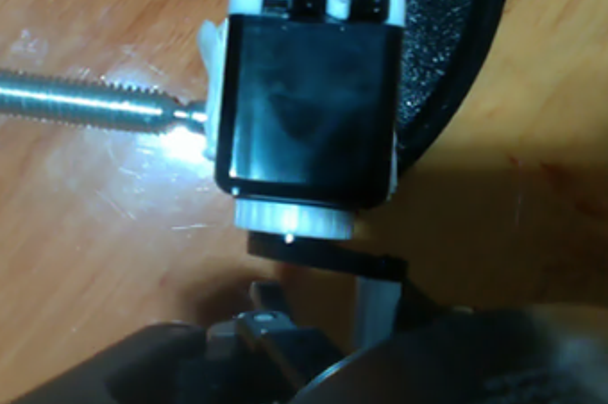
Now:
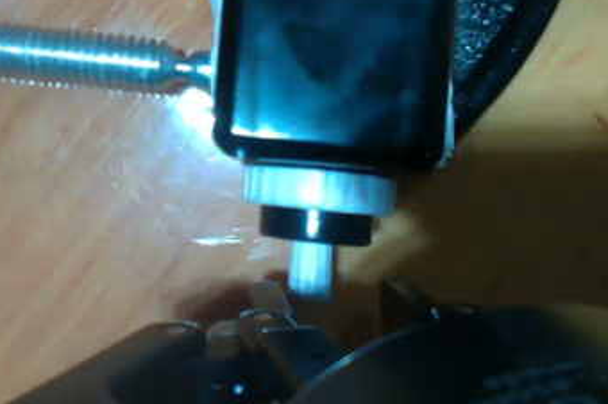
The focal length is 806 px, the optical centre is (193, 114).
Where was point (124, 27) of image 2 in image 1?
[127, 77]
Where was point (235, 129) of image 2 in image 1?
[231, 173]
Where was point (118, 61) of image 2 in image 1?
[127, 108]
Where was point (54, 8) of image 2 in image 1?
[68, 59]
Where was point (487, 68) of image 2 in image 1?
[423, 121]
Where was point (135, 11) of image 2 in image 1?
[136, 63]
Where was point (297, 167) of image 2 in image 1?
[279, 202]
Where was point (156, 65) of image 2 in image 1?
[158, 112]
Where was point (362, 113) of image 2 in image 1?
[329, 163]
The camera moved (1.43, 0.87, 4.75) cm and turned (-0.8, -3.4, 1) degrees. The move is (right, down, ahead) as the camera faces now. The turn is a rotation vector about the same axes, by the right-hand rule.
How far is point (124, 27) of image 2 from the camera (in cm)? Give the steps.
Match in image 1: (127, 77)
Lens distortion: small
Without the rotation = (127, 77) rotated by (0.8, 3.4, -1) degrees = (174, 67)
Disparity in x = 174 - 124 = 50 px
Pixels from centre = 174 - 193 = -19 px
Depth = (focal length × move right - pixels from centre × move ahead) / disparity = (806 × 1.43 - (-19) × 4.75) / 50 = (1152.58 - (-90.25)) / 50 = 1242.83 / 50 = 24.9 cm
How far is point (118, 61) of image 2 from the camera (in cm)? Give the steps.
Match in image 1: (127, 108)
Lens distortion: small
Without the rotation = (127, 108) rotated by (0.8, 3.4, -1) degrees = (175, 98)
Disparity in x = 175 - 118 = 57 px
Pixels from centre = 175 - 193 = -18 px
Depth = (focal length × move right - pixels from centre × move ahead) / disparity = (806 × 1.43 - (-18) × 4.75) / 57 = (1152.58 - (-85.5)) / 57 = 1238.08 / 57 = 21.7 cm
